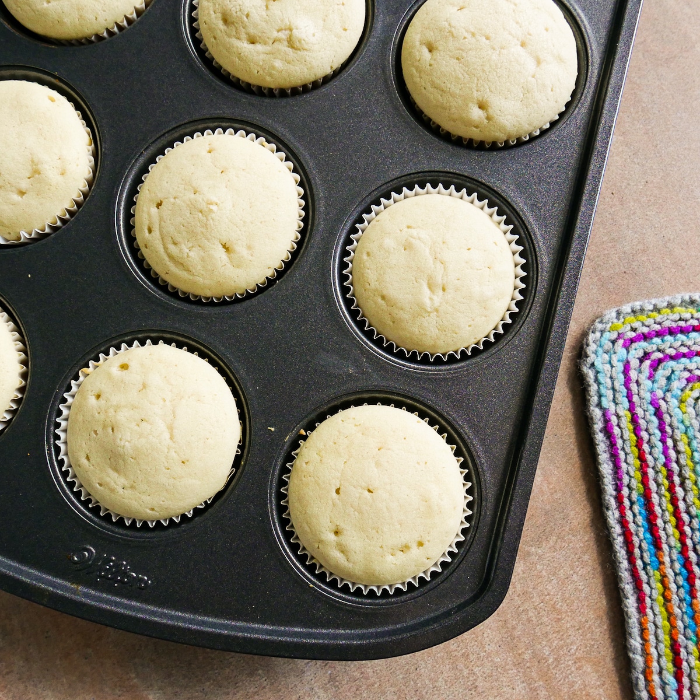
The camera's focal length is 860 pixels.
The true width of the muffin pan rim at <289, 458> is 76 mm.
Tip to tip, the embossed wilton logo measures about 30 mm.
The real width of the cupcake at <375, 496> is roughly 66 mm.
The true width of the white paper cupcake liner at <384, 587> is 68 mm.
